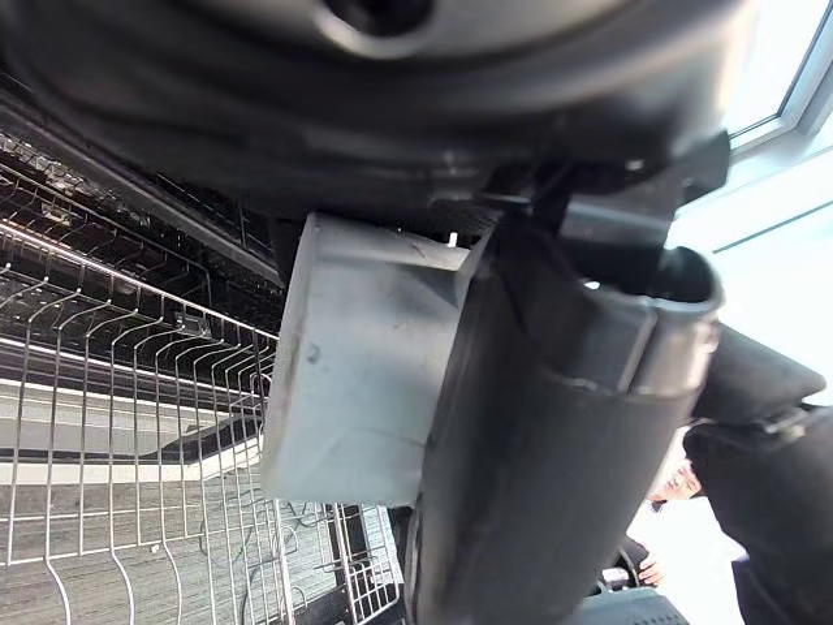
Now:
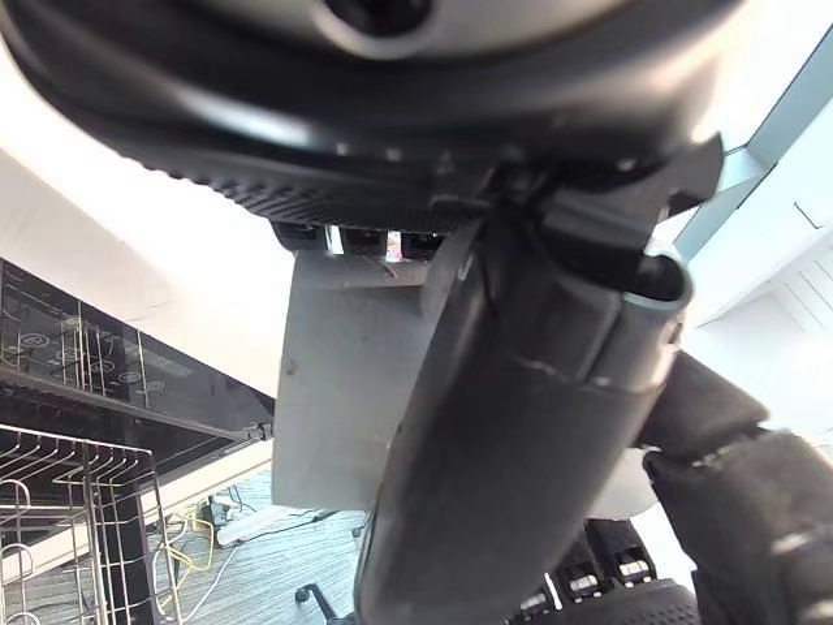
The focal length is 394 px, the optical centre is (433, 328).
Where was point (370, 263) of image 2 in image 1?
moved
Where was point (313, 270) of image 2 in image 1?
moved
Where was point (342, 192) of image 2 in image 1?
on the gripper
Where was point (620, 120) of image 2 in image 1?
on the gripper
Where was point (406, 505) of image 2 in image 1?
on the gripper
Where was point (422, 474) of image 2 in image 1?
on the gripper
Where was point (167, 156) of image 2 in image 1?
on the gripper
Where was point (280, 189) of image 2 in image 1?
on the gripper
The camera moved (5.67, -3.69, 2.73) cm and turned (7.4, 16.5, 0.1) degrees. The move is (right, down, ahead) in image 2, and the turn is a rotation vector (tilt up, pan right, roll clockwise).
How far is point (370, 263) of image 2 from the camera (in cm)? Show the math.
In image 1: it moved, so can't triangulate
Depth by eye ≈ 9.1 cm
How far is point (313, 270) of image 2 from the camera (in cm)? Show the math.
In image 1: it moved, so can't triangulate
Depth by eye ≈ 9.0 cm
